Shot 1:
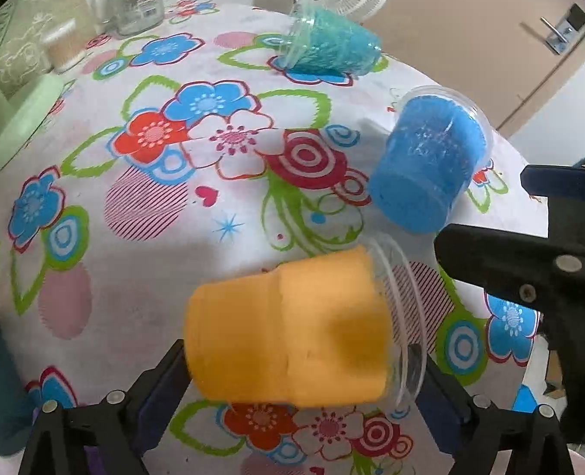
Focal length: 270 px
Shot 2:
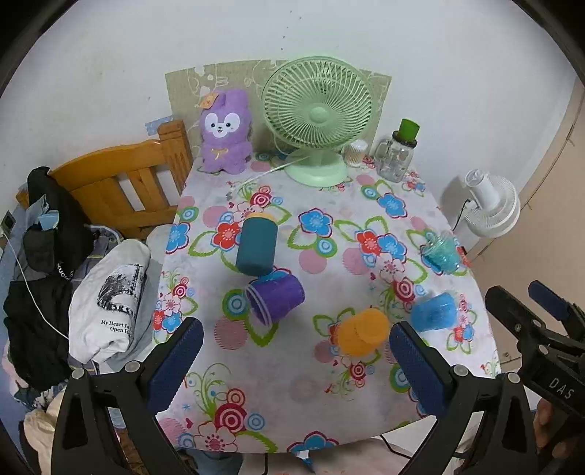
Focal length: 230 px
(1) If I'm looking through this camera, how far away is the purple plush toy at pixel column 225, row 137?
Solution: 18.8 inches
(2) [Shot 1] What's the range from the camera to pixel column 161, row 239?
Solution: 5.8 inches
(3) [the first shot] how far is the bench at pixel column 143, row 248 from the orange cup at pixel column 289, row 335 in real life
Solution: 4.5 inches
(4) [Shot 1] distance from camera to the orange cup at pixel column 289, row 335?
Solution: 3.1 inches
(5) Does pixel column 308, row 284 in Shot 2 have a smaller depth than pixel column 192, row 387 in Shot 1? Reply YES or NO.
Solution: NO
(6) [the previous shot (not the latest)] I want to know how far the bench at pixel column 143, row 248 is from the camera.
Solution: 5.7 inches
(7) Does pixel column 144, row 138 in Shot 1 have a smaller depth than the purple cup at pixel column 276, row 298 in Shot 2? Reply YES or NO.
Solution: YES
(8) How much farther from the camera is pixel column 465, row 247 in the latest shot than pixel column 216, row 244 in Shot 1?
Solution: 44.6 inches
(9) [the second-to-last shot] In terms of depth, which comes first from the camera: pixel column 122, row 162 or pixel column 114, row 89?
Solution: Pixel column 122, row 162
